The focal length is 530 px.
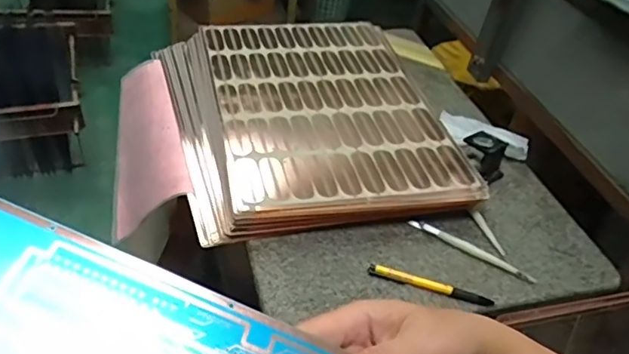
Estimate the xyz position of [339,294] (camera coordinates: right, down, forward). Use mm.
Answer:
(26, 124, 554)

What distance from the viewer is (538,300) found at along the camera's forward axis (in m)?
0.587

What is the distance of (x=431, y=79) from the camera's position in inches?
35.83

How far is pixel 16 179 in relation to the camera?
4.276 ft

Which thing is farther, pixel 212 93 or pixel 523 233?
pixel 212 93

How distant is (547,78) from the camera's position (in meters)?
0.705

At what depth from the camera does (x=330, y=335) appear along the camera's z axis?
28.8 cm

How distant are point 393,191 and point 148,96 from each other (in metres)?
0.409

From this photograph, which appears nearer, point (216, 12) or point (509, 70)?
point (509, 70)

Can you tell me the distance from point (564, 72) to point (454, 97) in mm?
204

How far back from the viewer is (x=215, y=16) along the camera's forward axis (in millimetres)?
1646

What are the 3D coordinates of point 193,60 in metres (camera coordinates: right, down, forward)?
(-0.192, -0.184, 0.827)

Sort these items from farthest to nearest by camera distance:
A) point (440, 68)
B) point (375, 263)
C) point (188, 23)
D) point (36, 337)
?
1. point (188, 23)
2. point (440, 68)
3. point (375, 263)
4. point (36, 337)

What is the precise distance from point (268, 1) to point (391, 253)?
1.283 metres

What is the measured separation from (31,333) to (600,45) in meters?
0.646

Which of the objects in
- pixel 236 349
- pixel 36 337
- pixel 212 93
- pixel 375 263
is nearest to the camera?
pixel 36 337

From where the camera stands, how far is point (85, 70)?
65.74 inches

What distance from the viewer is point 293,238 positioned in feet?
1.983

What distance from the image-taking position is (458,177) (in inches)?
25.89

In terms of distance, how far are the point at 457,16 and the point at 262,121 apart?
1.332 feet

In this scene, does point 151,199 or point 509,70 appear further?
point 509,70

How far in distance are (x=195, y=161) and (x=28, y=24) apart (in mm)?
948

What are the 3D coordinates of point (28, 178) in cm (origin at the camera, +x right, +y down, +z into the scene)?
(-73.9, 0.4, 131.0)
